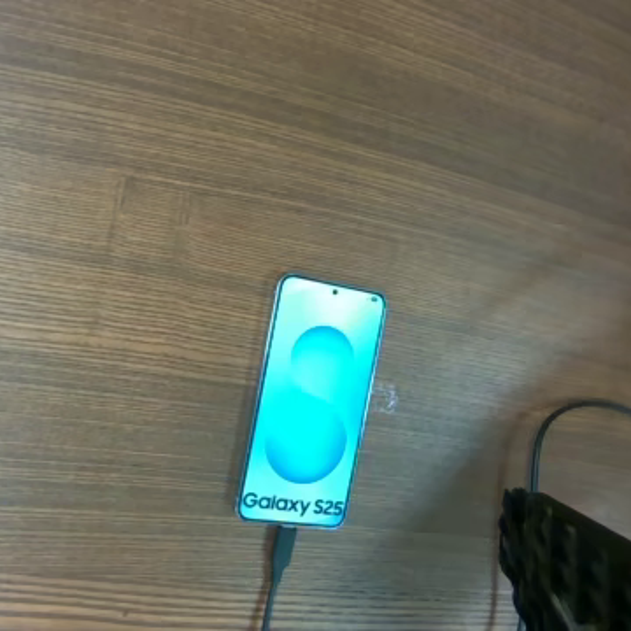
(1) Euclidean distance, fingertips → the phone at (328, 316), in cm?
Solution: 25.2 cm
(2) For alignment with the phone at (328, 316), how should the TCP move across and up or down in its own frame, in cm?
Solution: right: 4.9 cm; down: 7.7 cm
